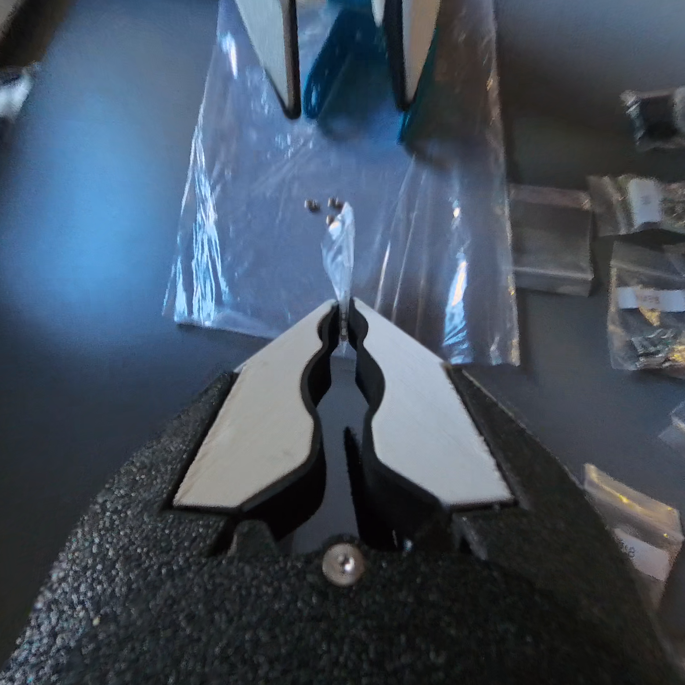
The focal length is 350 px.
Of the pair the point at x=257, y=10 and the point at x=214, y=552, the one farther out is the point at x=257, y=10.
From the look of it, the point at x=168, y=431 is 78mm from the camera.
The vector from the point at x=504, y=192 to the point at x=214, y=552 has a length of 199mm.
The camera sees the point at x=608, y=199 at a depth of 176mm.
The estimated depth of the point at x=120, y=435 from the camera is 167mm.
The image puts the point at x=44, y=540 at a depth of 158mm.
In this image, the depth of the point at x=504, y=192 is roughly 183mm.
